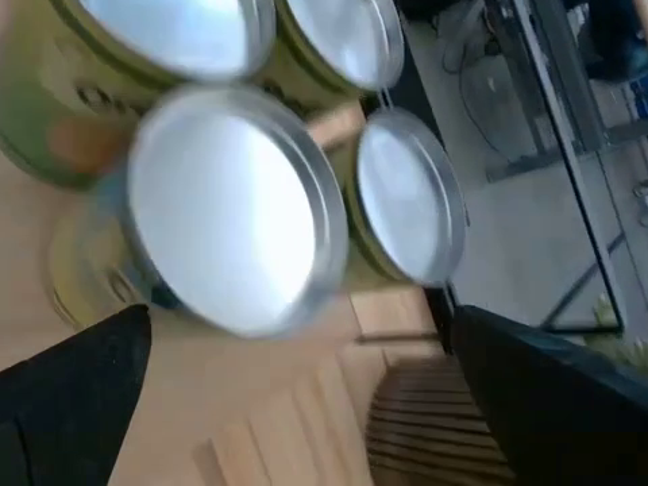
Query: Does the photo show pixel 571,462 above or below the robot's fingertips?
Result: below
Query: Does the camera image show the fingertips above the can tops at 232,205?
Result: no
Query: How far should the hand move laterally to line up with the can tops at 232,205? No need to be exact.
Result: left: 2cm
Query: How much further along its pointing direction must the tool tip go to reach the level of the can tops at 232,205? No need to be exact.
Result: around 1cm
